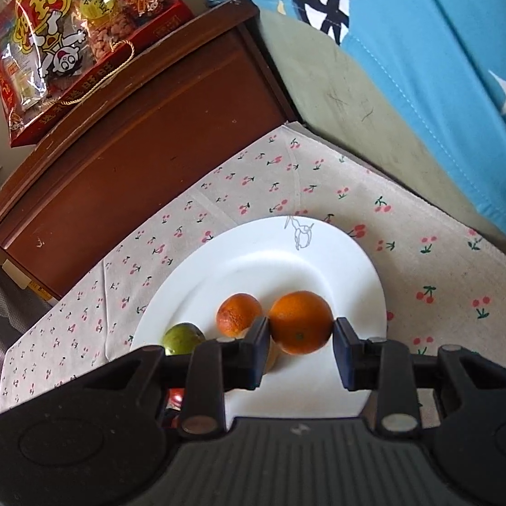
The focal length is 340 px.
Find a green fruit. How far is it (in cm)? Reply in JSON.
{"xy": [180, 338], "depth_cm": 21.0}
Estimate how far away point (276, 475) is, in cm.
4.4
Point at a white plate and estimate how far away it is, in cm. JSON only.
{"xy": [269, 258], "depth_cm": 25.6}
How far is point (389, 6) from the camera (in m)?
0.117
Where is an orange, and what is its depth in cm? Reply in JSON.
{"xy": [299, 317], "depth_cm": 13.9}
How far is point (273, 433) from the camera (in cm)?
5.4
